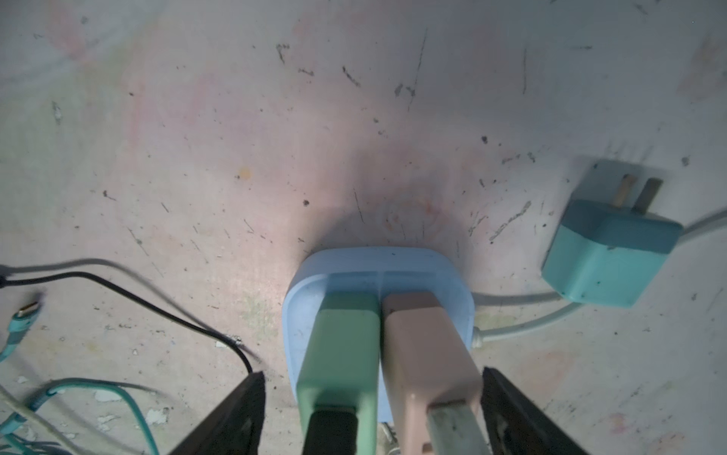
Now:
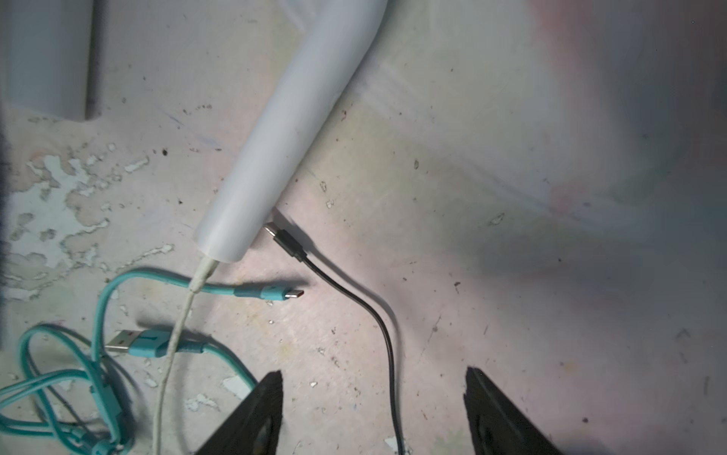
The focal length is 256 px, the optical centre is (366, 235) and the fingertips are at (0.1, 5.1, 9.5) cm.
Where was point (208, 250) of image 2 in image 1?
out of view
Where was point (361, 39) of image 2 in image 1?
out of view
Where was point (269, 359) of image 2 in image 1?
[94, 362]
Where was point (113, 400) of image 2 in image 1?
out of view
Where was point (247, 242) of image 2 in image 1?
out of view
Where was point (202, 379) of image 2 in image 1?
[86, 409]
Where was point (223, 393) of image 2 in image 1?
[106, 405]
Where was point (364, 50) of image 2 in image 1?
out of view
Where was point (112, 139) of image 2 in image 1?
out of view
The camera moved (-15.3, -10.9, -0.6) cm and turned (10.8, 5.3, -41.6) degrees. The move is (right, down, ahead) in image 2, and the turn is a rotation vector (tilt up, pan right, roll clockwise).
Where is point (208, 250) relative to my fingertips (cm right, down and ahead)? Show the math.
Same point in image 1: out of view, so can't triangulate
Depth ≈ 12.1 cm
Right of the camera = (x - centre x) * depth / focal length = (208 - 366) * 12.1 / 256 = -7.5 cm
Down from the camera = (y - centre y) * depth / focal length = (250 - 235) * 12.1 / 256 = 0.7 cm
Offset = (right, down, depth) - fingertips = (-7.5, 0.7, 12.1) - (0.1, 5.1, 9.5) = (-7.6, -4.4, 2.6) cm
Between the fingers? no
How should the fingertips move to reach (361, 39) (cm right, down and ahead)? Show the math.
Same point in image 1: out of view, so can't triangulate
Depth ≈ 11.0 cm
Right of the camera ≈ -0.3 cm
Down from the camera ≈ -7.9 cm
Offset = (right, down, depth) - fingertips = (-0.3, -7.9, 11.0) - (0.1, 5.1, 9.5) = (-0.4, -13.0, 1.5) cm
Between the fingers? no
